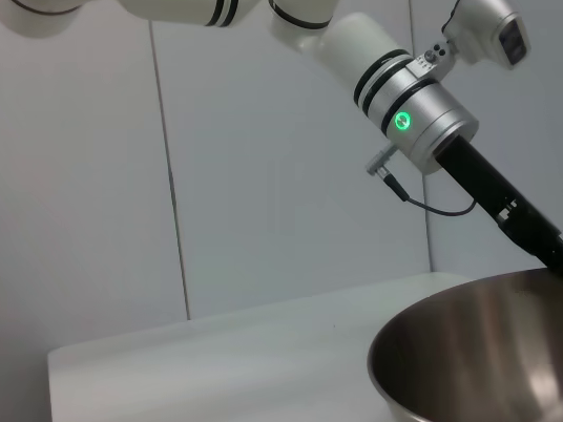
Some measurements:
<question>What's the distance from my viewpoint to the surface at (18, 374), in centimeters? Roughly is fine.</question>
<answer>81 cm, roughly.</answer>
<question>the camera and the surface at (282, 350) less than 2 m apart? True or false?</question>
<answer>True.</answer>
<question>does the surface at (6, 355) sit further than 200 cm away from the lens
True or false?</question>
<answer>False.</answer>
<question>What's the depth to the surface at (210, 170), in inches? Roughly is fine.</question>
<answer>34 in, roughly.</answer>
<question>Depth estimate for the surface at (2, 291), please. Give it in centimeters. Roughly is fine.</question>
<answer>It's 80 cm away.</answer>
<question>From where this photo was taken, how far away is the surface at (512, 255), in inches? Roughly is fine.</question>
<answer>33 in.</answer>
